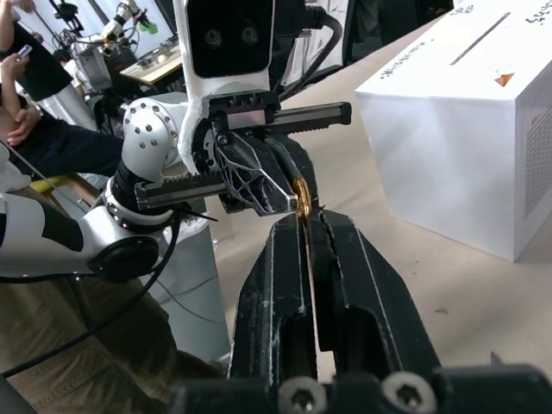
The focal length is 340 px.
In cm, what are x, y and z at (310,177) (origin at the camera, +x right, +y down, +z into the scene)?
(1.4, -1.0, 12.1)

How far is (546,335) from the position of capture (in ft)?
0.715

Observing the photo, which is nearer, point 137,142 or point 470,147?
point 470,147

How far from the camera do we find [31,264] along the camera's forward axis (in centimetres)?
29.7

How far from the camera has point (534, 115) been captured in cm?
19.7

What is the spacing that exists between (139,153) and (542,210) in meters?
0.323

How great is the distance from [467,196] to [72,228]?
34.6 centimetres

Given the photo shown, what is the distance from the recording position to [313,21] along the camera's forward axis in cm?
17.2

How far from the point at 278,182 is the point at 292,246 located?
0.048 metres

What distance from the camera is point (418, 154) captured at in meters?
0.263

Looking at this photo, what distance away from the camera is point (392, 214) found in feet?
1.127

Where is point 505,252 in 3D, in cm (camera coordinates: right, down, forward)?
(17.9, 3.5, 25.6)

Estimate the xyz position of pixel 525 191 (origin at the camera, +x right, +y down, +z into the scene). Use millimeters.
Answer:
(170, -10, 225)

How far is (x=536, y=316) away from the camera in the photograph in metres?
0.228

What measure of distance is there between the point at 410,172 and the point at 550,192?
102 mm

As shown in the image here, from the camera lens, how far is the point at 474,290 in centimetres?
25.7

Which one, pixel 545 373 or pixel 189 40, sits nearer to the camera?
pixel 189 40

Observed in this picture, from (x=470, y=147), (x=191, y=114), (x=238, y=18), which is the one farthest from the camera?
(x=470, y=147)

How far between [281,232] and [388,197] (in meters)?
0.274

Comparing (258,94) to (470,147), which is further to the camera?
(470,147)

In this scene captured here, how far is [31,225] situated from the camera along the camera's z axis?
0.948ft

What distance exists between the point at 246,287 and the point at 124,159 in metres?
0.257

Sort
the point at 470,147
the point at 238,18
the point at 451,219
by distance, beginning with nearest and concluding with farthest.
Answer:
the point at 238,18 < the point at 470,147 < the point at 451,219
